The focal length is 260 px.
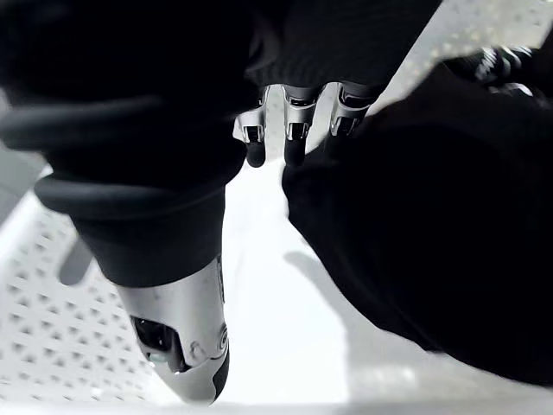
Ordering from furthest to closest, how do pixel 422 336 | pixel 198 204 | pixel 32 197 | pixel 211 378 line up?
pixel 32 197
pixel 422 336
pixel 211 378
pixel 198 204

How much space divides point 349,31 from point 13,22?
6.7 cm

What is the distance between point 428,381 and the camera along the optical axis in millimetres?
145

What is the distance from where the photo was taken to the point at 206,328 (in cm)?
7.8

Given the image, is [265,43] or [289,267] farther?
[289,267]

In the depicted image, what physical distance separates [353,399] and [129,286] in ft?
0.51

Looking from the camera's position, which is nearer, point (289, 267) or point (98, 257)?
point (98, 257)

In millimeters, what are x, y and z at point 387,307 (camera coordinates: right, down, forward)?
(65, 50, 143)

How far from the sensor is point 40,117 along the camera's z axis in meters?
0.04

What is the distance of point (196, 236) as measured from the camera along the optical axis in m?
0.06

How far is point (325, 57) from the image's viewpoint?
0.237 ft

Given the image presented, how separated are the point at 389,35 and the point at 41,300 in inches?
9.75

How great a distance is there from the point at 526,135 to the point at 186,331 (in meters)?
0.18

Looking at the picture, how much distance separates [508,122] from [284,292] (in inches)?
7.16

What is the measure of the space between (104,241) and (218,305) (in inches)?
1.53

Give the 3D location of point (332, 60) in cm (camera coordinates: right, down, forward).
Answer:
(1.8, -4.4, 7.4)

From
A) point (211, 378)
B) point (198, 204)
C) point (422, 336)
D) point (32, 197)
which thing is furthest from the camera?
point (32, 197)

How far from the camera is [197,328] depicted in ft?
0.25

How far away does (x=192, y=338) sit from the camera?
0.248 feet

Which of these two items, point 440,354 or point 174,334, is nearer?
point 174,334

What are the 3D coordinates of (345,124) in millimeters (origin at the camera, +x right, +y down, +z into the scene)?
(43, -52, 147)

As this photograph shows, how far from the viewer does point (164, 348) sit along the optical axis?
75 mm

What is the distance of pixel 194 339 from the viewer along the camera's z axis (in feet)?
0.25
